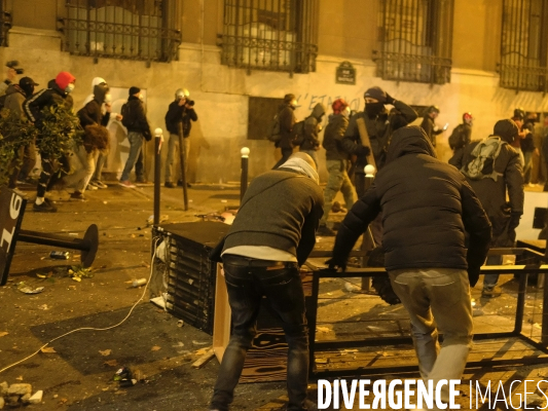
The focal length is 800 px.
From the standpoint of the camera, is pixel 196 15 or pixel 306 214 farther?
pixel 196 15

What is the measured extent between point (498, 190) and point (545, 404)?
9.50 ft

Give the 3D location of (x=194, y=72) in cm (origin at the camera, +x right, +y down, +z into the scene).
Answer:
(-169, -285, 1721)

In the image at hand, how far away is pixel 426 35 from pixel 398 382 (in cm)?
1609

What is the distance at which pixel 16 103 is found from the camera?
12169mm

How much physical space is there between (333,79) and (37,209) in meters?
8.98

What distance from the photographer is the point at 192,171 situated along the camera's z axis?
57.2 ft

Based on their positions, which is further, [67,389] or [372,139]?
[372,139]

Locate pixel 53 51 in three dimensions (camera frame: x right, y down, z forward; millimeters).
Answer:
(-4312, -3013, 15787)

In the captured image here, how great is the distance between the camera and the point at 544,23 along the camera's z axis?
21680 mm

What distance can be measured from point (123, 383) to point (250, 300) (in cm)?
118

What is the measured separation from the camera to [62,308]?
709 centimetres

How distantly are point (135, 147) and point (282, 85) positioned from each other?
4.29 meters

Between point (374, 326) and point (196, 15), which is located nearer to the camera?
point (374, 326)

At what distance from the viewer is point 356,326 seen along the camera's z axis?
7.08 metres

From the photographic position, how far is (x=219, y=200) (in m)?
14.5

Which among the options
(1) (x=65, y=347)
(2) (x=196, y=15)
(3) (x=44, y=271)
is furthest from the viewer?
(2) (x=196, y=15)

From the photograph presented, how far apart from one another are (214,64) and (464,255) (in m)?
13.4

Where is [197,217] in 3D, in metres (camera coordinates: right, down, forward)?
(-1.14, 0.18, 12.06)

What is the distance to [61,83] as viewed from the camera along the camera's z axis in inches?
435

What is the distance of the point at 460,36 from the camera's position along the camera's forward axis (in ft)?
66.6

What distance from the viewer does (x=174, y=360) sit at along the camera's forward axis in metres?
5.92

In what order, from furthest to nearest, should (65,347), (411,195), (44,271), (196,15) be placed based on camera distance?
(196,15) → (44,271) → (65,347) → (411,195)
